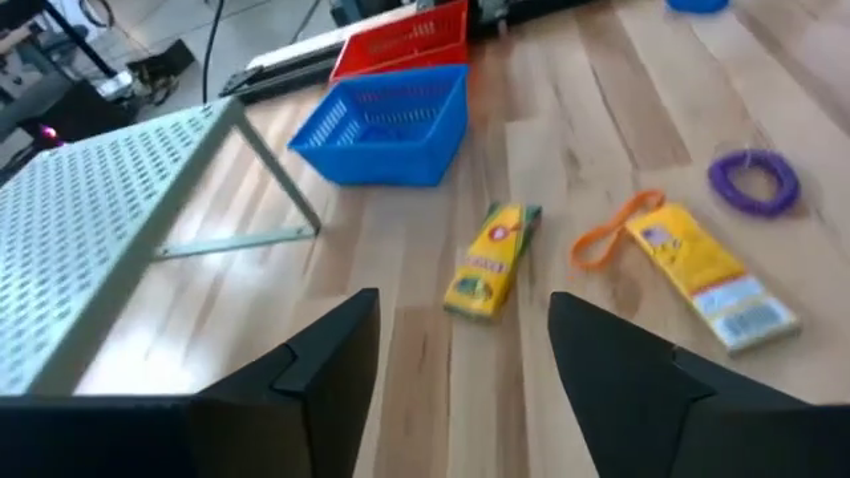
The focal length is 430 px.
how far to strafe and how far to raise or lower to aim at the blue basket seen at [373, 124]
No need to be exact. Translate 3 inches left and 1 inch up.
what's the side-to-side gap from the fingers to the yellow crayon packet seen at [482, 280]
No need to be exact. Estimate: 1 inch right.
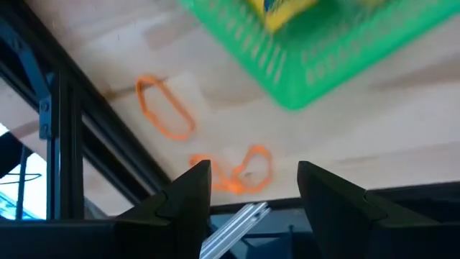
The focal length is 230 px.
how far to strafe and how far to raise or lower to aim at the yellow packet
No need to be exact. Translate 1 inch right and 3 inches up.
